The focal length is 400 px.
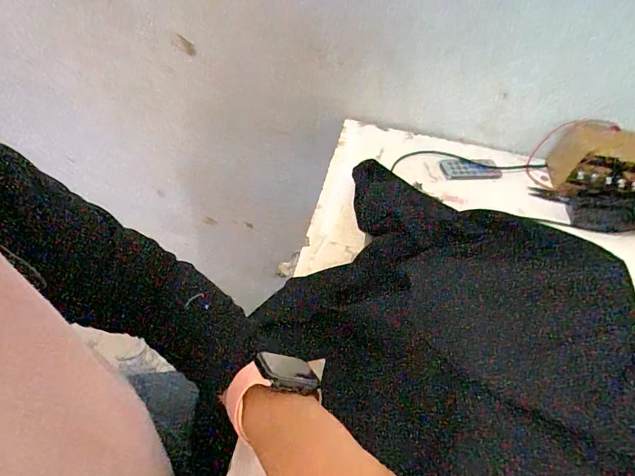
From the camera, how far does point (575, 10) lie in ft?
1.402

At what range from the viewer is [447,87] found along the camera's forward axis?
1.771 ft

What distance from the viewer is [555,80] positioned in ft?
1.765

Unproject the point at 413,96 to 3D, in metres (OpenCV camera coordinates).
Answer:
(0.135, -0.200, 0.570)

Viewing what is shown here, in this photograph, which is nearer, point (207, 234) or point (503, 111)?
point (207, 234)

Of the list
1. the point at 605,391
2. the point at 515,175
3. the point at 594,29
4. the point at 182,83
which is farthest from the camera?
the point at 515,175

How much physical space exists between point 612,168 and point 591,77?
123mm

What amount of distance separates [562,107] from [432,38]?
0.965ft

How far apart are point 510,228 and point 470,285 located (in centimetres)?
6.3

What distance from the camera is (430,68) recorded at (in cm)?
48.4

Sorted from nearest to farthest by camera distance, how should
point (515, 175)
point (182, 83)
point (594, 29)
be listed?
point (182, 83) < point (594, 29) < point (515, 175)

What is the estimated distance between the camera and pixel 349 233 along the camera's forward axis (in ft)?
1.583

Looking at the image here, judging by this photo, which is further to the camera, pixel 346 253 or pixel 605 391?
pixel 346 253

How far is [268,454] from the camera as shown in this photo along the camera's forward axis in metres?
0.236

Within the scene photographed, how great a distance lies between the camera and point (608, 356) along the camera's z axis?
0.339 m

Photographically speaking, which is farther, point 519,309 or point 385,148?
point 385,148

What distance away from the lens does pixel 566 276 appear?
351 millimetres

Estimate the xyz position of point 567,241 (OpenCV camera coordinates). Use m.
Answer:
(0.214, 0.003, 0.353)

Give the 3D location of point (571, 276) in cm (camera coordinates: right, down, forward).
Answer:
(21.6, 3.3, 35.0)

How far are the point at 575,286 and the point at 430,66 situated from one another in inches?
11.45

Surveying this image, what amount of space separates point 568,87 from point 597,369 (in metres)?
0.388

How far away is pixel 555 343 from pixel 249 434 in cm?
27.0

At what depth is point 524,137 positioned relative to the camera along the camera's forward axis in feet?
2.115
